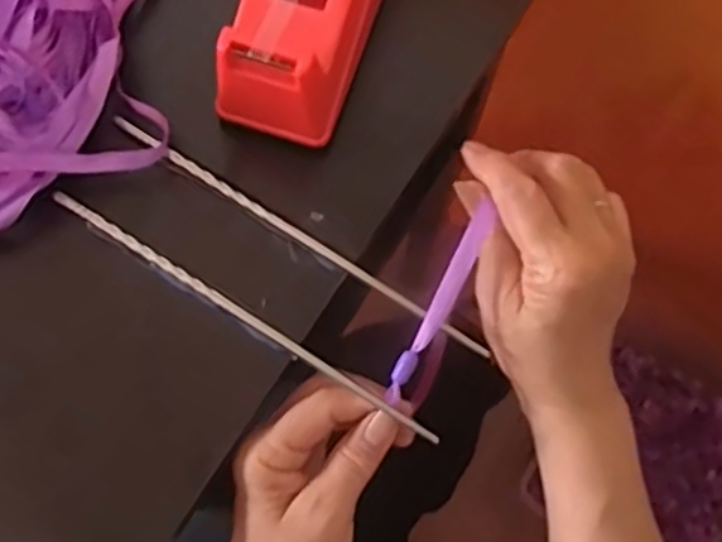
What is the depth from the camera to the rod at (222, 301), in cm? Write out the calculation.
Edge pixels: (51, 193), (439, 443)
Physical size across the view: about 22.4 cm
Size in the image = sqrt((439 - 51)^2 + (443 - 193)^2) = 462 px
Focal length: about 810 px
Distance from the camera = focal length * physical size / size in the image = 810 * 22.4 / 462 = 39.3 cm
